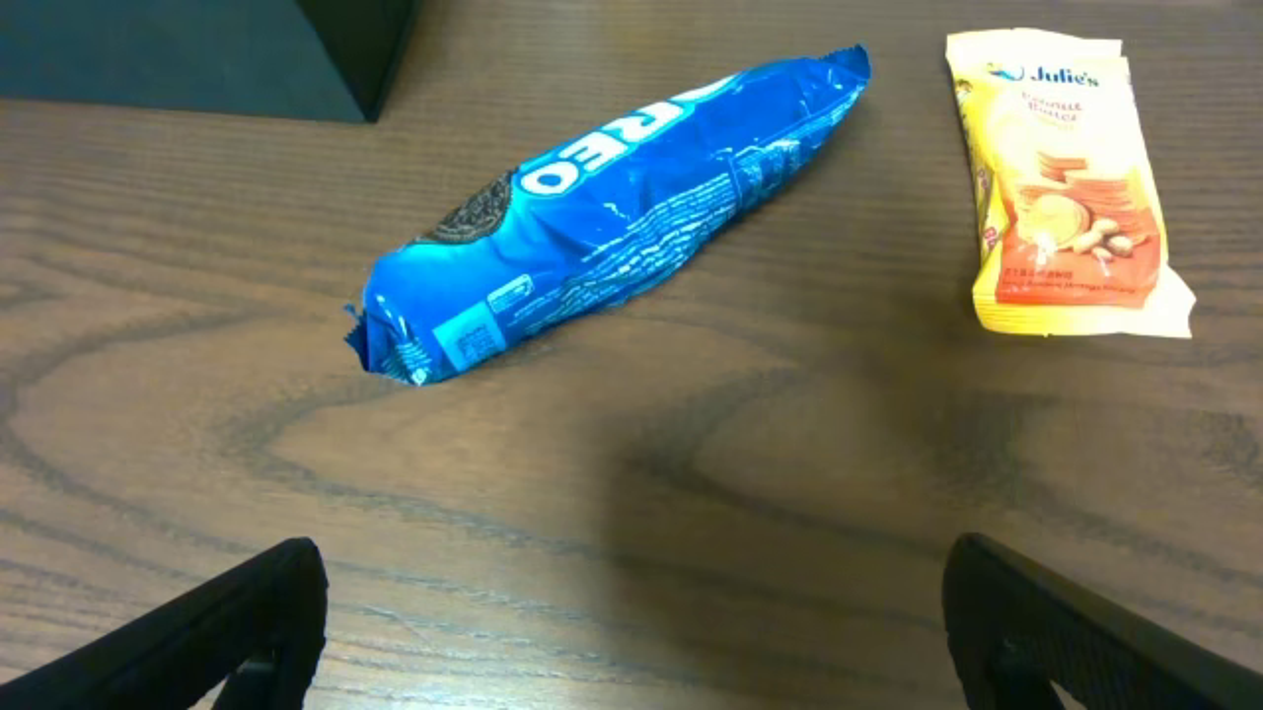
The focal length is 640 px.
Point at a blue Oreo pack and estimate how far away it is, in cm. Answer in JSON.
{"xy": [589, 223], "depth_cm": 19.3}
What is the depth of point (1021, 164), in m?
0.209
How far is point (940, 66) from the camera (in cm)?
25.4
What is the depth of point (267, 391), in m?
0.216
